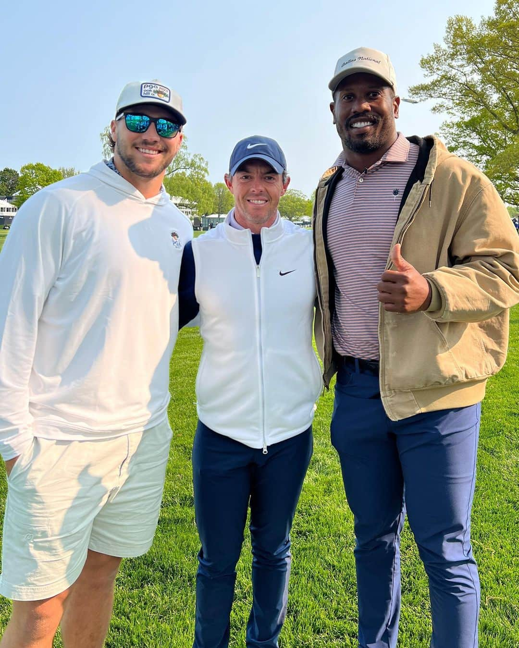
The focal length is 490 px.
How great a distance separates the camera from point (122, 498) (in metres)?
2.56

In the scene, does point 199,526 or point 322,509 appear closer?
point 199,526

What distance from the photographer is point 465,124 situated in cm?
1938

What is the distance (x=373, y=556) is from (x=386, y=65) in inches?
104

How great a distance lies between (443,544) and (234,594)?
5.19 ft

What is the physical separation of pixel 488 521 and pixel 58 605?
10.4 ft

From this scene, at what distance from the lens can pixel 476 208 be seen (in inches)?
91.7

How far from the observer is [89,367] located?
92.0 inches

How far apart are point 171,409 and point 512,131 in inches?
716

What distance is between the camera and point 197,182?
175ft

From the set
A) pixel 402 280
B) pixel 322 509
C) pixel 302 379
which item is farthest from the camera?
pixel 322 509

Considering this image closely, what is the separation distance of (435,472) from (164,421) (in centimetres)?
141

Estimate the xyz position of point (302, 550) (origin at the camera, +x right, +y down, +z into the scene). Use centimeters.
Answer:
(32, 168, 364)

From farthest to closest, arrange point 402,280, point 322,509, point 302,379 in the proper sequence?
point 322,509, point 302,379, point 402,280

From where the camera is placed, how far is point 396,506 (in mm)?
2639

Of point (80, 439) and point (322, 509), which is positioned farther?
point (322, 509)

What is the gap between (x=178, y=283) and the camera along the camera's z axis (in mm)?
2629

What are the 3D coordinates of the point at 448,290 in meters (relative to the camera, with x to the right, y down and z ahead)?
(0.84, -0.15, 2.19)

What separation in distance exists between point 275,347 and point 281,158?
3.52 feet

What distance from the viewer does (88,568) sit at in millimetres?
2607

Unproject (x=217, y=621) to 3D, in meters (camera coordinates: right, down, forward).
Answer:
(-0.22, 1.56, 2.57)

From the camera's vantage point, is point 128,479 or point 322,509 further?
point 322,509

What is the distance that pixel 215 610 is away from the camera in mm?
2557
